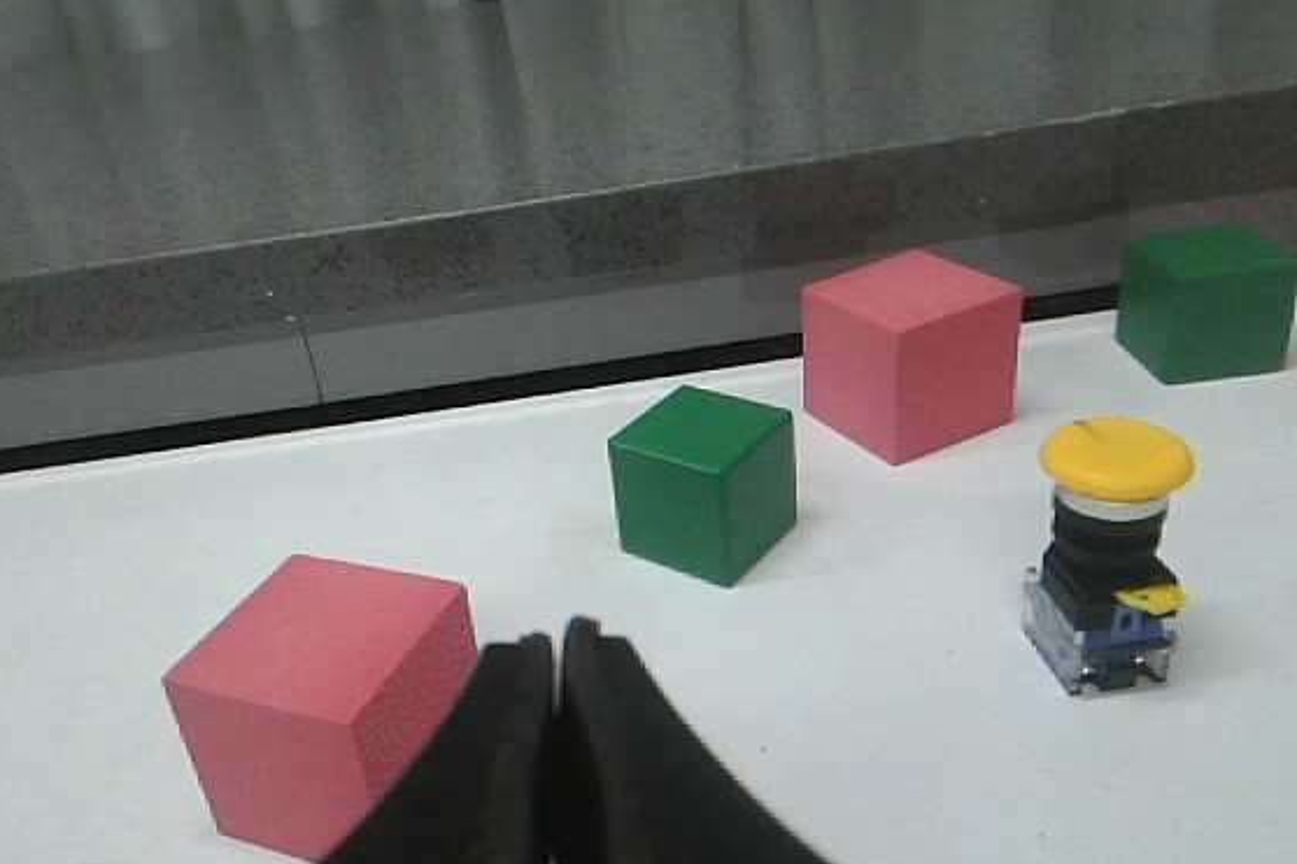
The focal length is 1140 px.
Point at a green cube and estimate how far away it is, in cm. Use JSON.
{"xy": [704, 464], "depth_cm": 38.1}
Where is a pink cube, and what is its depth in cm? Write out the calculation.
Location: (310, 697)
Edges: (208, 802), (432, 578)
Size in the image = sqrt((432 - 208)**2 + (802 - 578)**2) = 317 px
Real size ~ 8.9 cm
Depth = focal length * real size / size in the image = 1140 * 8.9 / 317 = 32.0 cm
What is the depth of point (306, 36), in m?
1.024
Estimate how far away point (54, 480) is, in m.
0.549
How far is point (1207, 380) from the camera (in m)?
0.474
